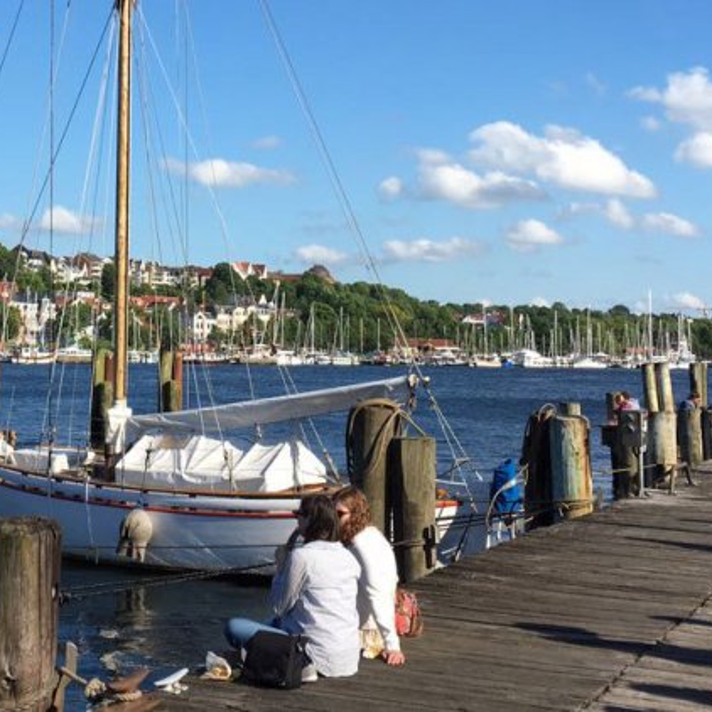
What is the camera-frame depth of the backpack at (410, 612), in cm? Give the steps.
Edges: (407, 589), (409, 637)
Real size across the view ≈ 31.4 cm
Size in pixels = sqrt((409 - 407)^2 + (637 - 589)^2) = 48 px
Focal length ≈ 1190 px
Depth = focal length * real size / size in pixels = 1190 * 31.4 / 48 = 778.5 cm
